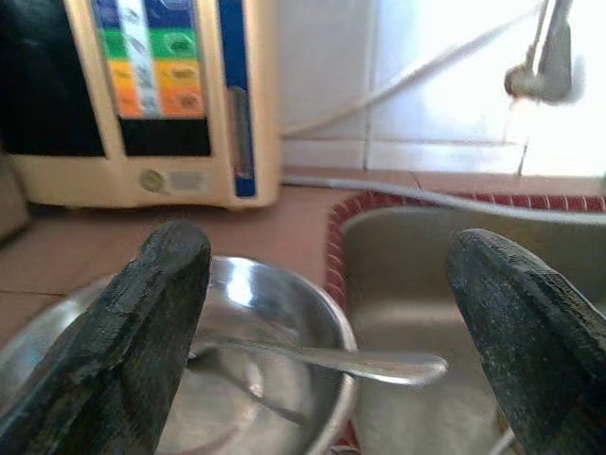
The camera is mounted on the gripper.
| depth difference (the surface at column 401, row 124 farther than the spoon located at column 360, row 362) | 290 millimetres |
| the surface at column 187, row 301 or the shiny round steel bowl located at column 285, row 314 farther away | The shiny round steel bowl located at column 285, row 314 |
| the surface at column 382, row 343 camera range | 411 millimetres |
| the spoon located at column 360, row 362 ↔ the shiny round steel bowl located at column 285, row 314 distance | 65 millimetres |
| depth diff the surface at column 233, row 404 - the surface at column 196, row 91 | -92 millimetres |
